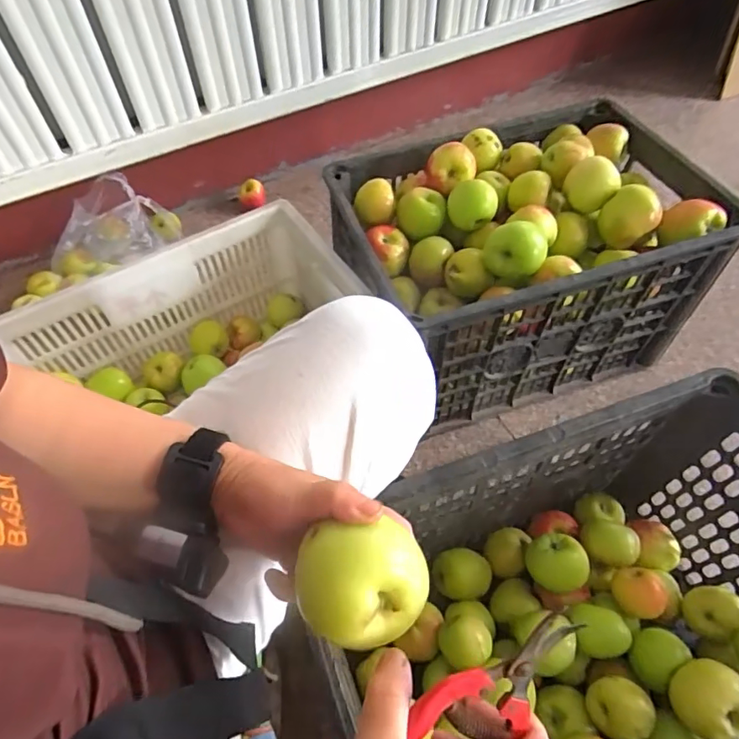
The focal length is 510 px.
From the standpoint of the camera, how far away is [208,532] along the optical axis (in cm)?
31.2

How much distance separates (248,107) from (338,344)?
84.9cm

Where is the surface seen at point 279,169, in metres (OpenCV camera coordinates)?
(-0.221, -0.481, 1.238)

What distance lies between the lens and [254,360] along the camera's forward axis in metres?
0.380

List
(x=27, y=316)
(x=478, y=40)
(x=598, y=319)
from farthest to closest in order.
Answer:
(x=478, y=40)
(x=598, y=319)
(x=27, y=316)

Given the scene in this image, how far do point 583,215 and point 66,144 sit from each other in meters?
0.907

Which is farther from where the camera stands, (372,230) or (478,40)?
(478,40)

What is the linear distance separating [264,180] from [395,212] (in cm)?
60.1

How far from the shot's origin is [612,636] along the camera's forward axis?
0.561 meters

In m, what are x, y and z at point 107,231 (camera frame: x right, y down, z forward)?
(-0.540, -0.282, 1.022)

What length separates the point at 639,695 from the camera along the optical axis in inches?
20.50

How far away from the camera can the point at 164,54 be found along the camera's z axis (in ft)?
3.331

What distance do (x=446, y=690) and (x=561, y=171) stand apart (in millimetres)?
721

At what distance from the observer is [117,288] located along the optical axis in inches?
27.11

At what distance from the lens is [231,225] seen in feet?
2.435

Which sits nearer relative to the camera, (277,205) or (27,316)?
(27,316)

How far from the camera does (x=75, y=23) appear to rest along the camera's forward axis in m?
0.873

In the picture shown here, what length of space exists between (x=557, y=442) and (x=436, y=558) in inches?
9.51

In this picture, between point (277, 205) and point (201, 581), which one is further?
point (277, 205)

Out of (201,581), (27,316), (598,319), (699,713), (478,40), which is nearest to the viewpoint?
(201,581)

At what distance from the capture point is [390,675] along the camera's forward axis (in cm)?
23.9

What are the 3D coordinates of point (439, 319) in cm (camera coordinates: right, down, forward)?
(7.9, -5.6, 59.4)

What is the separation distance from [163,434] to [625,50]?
5.177 ft
